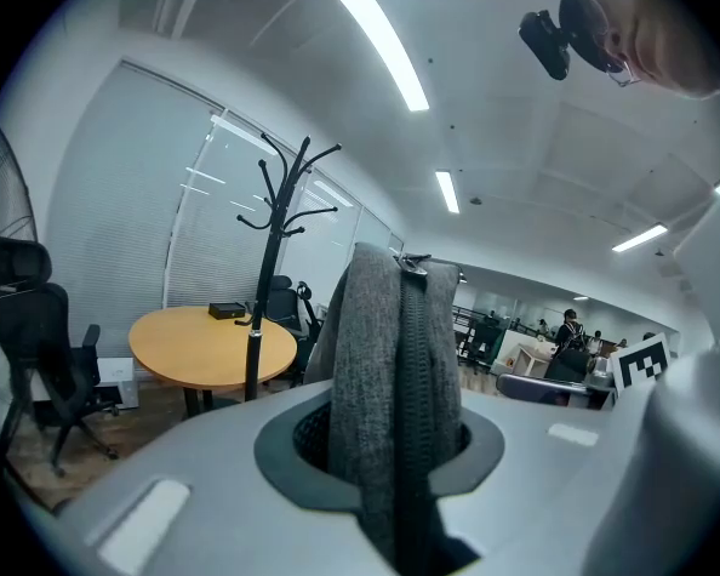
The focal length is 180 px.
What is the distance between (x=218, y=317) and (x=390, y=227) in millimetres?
3188

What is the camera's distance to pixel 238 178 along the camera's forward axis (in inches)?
50.40

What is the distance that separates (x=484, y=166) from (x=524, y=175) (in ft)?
2.283

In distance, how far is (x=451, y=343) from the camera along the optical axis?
0.079m

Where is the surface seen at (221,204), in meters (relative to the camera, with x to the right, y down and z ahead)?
(-1.147, -0.684, 1.242)

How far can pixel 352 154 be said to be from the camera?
218.6cm

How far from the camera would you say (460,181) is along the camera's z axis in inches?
113.25

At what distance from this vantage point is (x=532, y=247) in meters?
2.762

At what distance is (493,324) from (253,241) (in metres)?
3.875

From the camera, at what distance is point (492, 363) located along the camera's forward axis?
2.945 m

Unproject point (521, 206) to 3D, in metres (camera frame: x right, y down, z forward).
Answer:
(3.284, -1.691, 2.773)

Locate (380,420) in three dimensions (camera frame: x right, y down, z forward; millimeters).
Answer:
(8, 56, 67)

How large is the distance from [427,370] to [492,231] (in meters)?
4.321

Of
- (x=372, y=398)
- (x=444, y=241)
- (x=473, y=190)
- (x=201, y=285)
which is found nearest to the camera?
(x=372, y=398)

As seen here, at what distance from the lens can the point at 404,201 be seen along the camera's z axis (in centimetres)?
358.5

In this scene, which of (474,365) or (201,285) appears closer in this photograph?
(201,285)

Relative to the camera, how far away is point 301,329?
1867 millimetres

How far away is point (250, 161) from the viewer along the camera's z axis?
130.5 cm

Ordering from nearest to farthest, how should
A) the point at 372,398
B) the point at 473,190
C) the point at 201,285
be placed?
1. the point at 372,398
2. the point at 201,285
3. the point at 473,190

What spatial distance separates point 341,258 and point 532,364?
3.448 meters

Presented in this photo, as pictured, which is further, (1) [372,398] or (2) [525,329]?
(2) [525,329]

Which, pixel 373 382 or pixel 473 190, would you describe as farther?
pixel 473 190

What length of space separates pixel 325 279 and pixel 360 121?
2.268 metres
